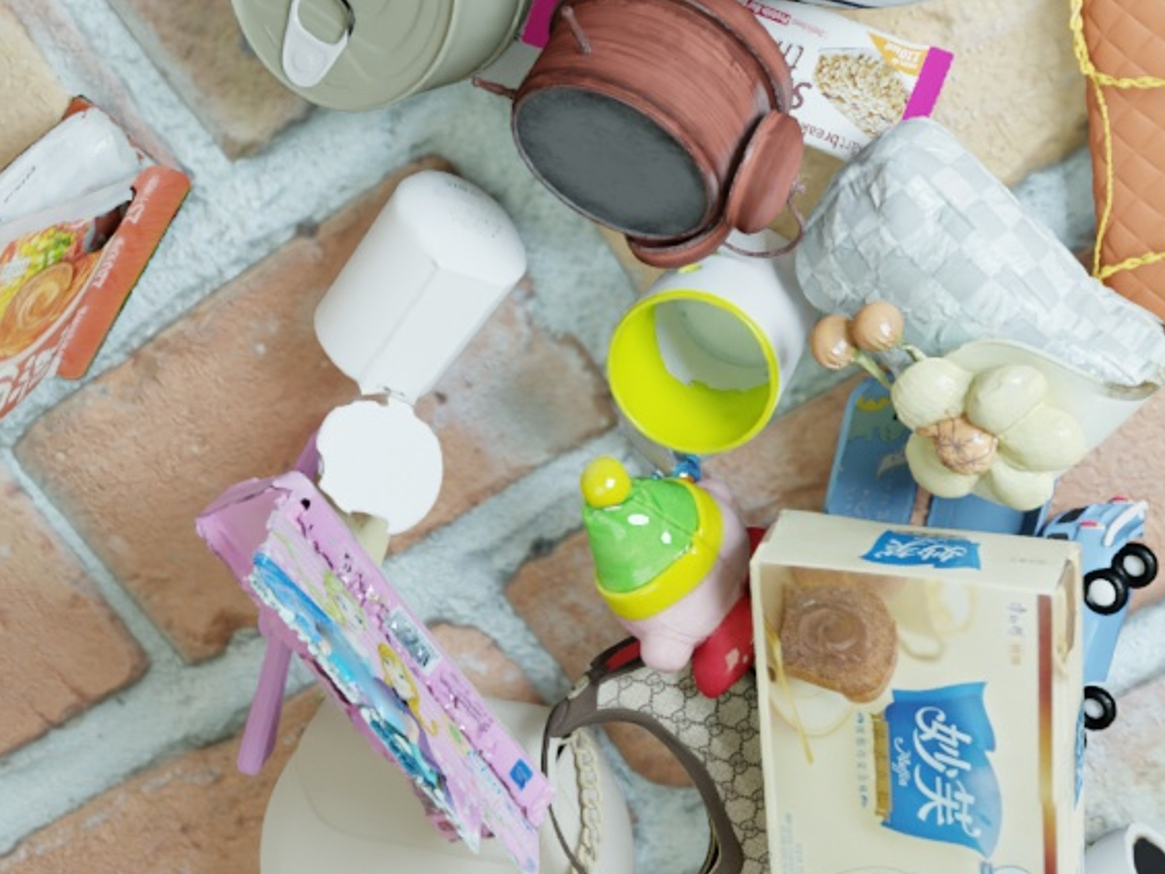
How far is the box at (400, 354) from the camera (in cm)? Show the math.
Endpoints: (464, 180), (336, 507)
True size: about 17.7 cm
Apparent size = sqrt((464 - 336)^2 + (507 - 180)^2) = 351 px
Focal length: about 1900 px
Depth = focal length * true size / apparent size = 1900 * 17.7 / 351 = 95.8 cm
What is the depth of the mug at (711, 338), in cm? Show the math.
Endpoints: (722, 246), (722, 453)
True size: about 10.0 cm
Apparent size = 453 - 246 = 207 px
Depth = focal length * true size / apparent size = 1900 * 10.0 / 207 = 91.8 cm
